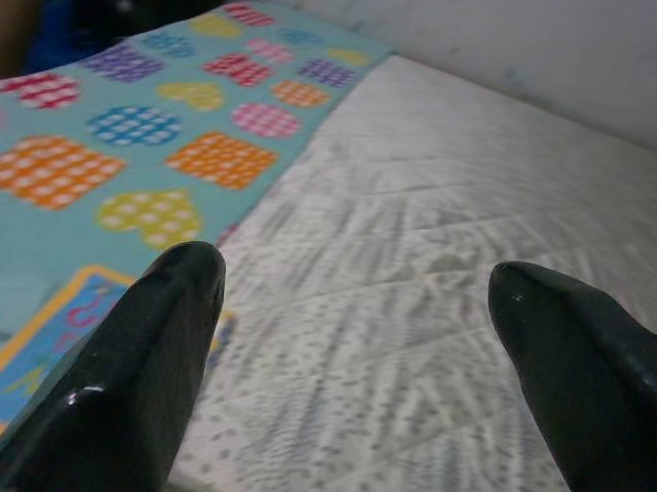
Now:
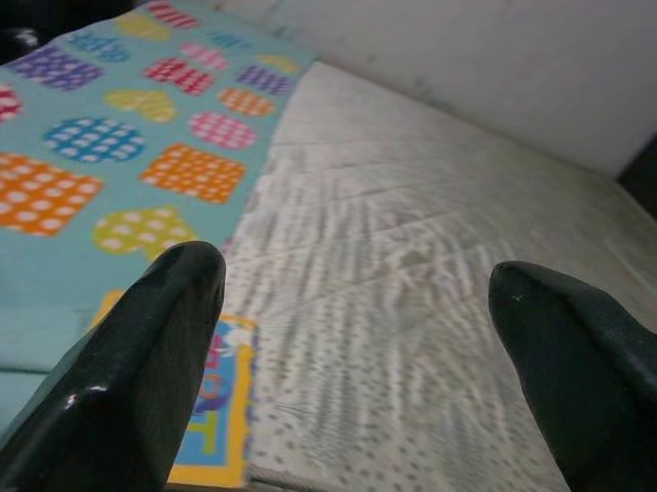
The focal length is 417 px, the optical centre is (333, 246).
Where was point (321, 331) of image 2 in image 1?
[306, 333]
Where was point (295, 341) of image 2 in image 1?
[271, 340]
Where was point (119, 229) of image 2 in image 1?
[124, 208]
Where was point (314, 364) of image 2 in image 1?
[285, 368]
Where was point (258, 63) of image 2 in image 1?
[325, 56]
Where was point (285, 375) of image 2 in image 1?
[248, 375]
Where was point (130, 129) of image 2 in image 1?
[171, 117]
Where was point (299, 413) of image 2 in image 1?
[249, 420]
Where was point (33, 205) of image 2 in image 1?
[53, 181]
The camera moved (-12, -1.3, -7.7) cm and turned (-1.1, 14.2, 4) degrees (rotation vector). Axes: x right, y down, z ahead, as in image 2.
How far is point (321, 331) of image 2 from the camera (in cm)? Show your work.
Same point in image 1: (306, 333)
Lens distortion: small
Corrected for the turn = (306, 333) rotated by (1.1, -14.2, -4) degrees = (205, 334)
Disparity in x = 205 - 321 = -116 px
Pixels from centre = 205 - 333 = -128 px
Depth = (focal length × move right - pixels from centre × move ahead) / disparity = (417 × (-12) - (-128) × (-7.7)) / (-116) = (-5004 - 985.6) / (-116) = -5989.6 / (-116) = 51.6 cm
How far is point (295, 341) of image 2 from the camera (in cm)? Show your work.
Same point in image 1: (271, 340)
Lens distortion: small
Corrected for the turn = (271, 340) rotated by (1.1, -14.2, -4) degrees = (167, 346)
Disparity in x = 167 - 295 = -128 px
Pixels from centre = 167 - 333 = -166 px
Depth = (focal length × move right - pixels from centre × move ahead) / disparity = (417 × (-12) - (-166) × (-7.7)) / (-128) = (-5004 - 1278.2) / (-128) = -6282.2 / (-128) = 49.1 cm
